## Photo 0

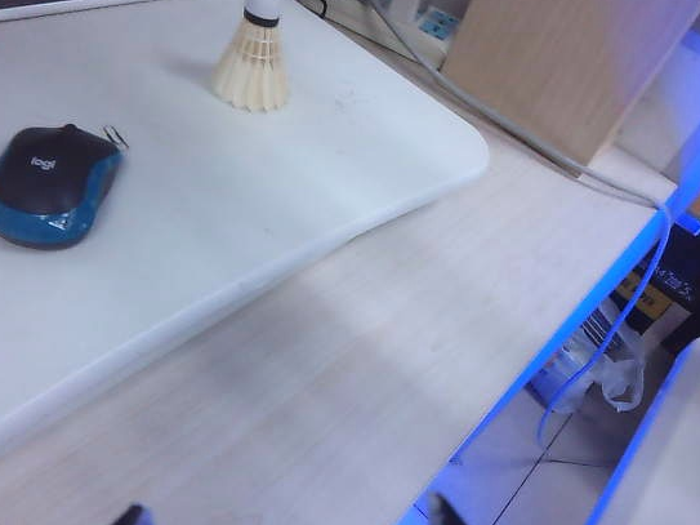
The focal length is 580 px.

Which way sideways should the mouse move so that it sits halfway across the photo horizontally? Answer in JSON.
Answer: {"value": "right"}
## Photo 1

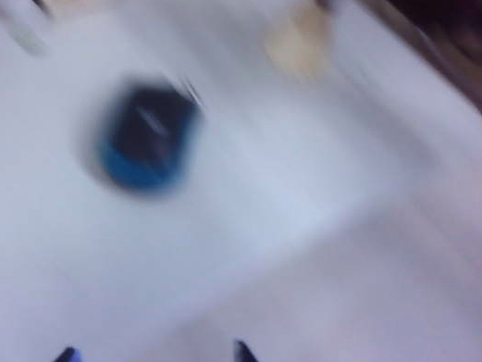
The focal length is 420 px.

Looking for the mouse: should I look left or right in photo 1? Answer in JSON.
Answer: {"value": "left"}
